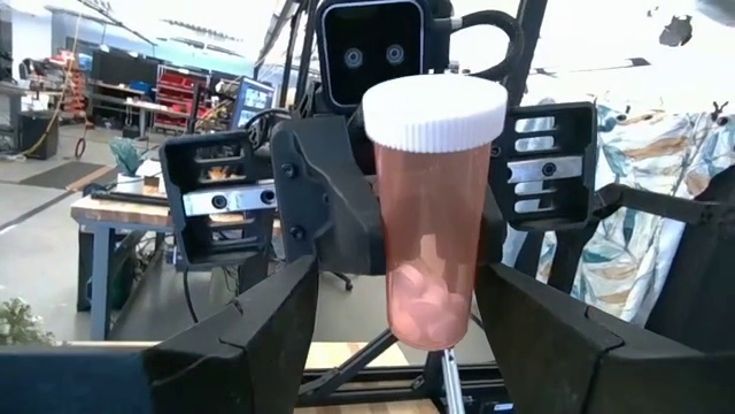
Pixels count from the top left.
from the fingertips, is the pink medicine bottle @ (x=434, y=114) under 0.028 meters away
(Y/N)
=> N
